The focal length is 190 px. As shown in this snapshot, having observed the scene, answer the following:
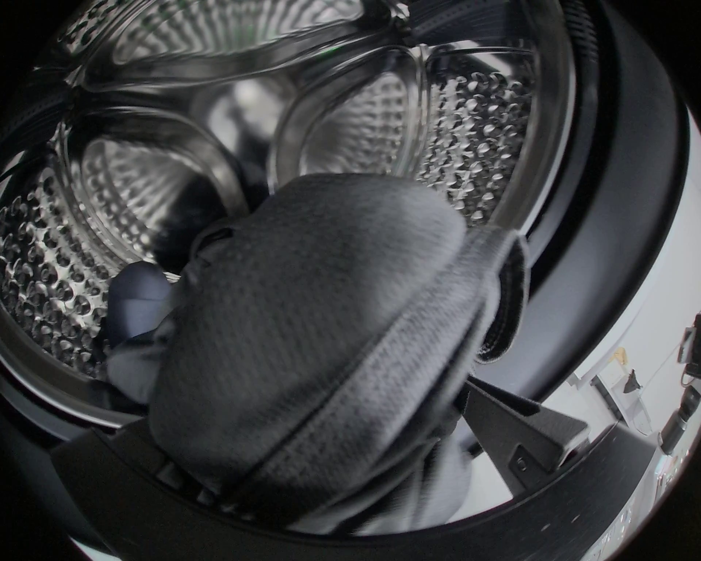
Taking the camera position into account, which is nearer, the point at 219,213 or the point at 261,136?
the point at 261,136

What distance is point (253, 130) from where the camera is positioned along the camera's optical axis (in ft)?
0.491

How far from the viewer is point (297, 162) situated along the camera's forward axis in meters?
0.191

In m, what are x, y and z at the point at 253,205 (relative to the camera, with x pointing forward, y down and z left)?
(0.200, -0.088, 0.111)

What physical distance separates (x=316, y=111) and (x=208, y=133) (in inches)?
4.53

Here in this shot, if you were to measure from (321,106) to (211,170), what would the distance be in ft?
0.446

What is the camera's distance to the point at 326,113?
0.568 ft

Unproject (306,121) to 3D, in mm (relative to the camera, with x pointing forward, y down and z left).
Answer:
(166, -171, 45)

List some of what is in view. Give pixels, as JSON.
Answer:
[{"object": "drum", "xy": [467, 125]}]

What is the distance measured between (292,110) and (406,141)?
0.664 feet

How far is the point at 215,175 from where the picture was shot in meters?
0.161

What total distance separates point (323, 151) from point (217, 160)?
4.86 inches

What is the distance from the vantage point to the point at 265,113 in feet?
0.467

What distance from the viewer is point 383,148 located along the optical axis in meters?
0.270

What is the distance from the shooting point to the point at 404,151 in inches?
10.95

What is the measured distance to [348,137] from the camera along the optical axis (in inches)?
8.55

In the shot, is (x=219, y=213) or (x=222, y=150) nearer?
(x=222, y=150)

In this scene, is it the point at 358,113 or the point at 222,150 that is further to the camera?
the point at 358,113
